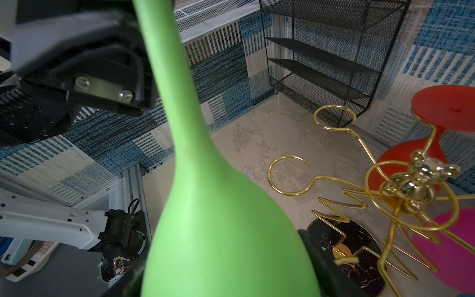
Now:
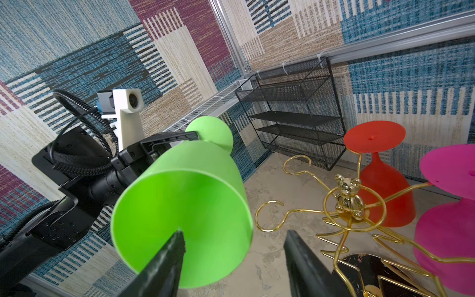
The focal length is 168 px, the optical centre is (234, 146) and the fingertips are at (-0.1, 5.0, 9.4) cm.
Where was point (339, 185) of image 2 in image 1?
[412, 165]
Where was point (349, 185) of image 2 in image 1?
[433, 170]
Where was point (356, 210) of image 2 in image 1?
[415, 200]
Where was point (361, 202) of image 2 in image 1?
[432, 194]
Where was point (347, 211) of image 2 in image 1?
[397, 196]
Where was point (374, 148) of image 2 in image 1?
[454, 124]
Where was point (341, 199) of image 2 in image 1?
[399, 181]
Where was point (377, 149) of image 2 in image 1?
[455, 126]
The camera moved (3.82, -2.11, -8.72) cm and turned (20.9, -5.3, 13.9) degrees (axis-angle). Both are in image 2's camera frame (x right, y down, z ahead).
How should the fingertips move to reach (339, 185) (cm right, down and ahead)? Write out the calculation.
In image 1: (412, 165)
Lens distortion: small
With the camera's turn undone = (412, 165) rotated by (-20.9, 5.3, -13.9) degrees = (470, 182)
Disparity in x = 470 - 339 = 131 px
Pixels from centre = 470 - 234 = 236 px
Depth = (focal length * move right - pixels from centre * move ahead) / disparity = (168 * 3.82 - 236 * (-8.72)) / 131 = (641.76 - (-2057.92)) / 131 = 2699.68 / 131 = 20.6 cm
Right of the camera ≈ 12.9 cm
Down from the camera ≈ 4.5 cm
From the fingertips = (right, down, depth) - fingertips = (12.9, 4.5, 20.6) - (-0.1, 5.0, 9.4) = (13.0, -0.5, 11.2) cm
Is that point where the fingertips would close? no
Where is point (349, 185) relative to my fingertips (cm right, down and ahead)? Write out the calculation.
In image 1: (433, 170)
Lens distortion: small
With the camera's turn undone = (433, 170) rotated by (-20.9, 5.3, -13.9) degrees = (501, 181)
Disparity in x = 501 - 349 = 152 px
Pixels from centre = 501 - 234 = 267 px
Depth = (focal length * move right - pixels from centre * move ahead) / disparity = (168 * 3.82 - 267 * (-8.72)) / 152 = (641.76 - (-2328.24)) / 152 = 2970 / 152 = 19.5 cm
Right of the camera ≈ 13.4 cm
Down from the camera ≈ 4.2 cm
From the fingertips = (right, down, depth) - fingertips = (13.4, 4.2, 19.5) - (-0.1, 5.0, 9.4) = (13.5, -0.8, 10.1) cm
Is that point where the fingertips would close? no
